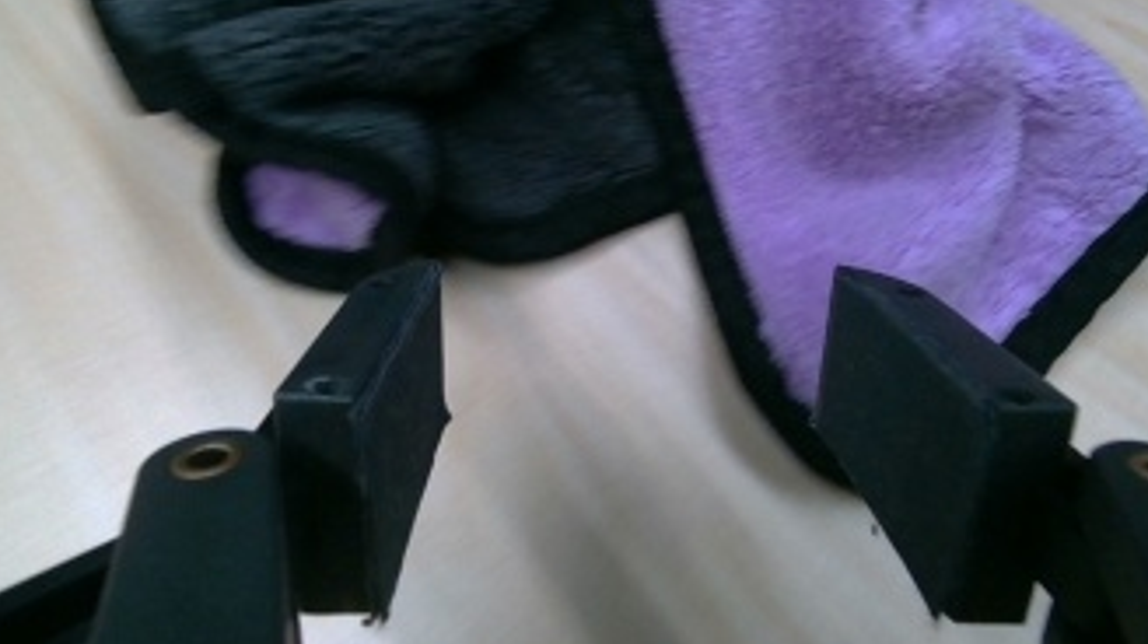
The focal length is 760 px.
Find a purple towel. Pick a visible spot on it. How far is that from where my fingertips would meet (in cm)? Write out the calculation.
Where the fingertips would meet: pixel (618, 306), depth ≈ 11.2 cm
Purple towel: pixel (911, 138), depth ≈ 14.7 cm
Forward = object depth − fingertip depth = 14.7 − 11.2 = 3.5 cm
Right of the fingertips ≈ 5.9 cm
Down from the fingertips ≈ -3.1 cm
Distance = √(forward² + right² + down²) = √(3.5² + 5.9² + (-3.1)²) = 7.5 cm
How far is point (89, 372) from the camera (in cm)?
14.8
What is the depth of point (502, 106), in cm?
16.5
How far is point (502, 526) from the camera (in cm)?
12.9
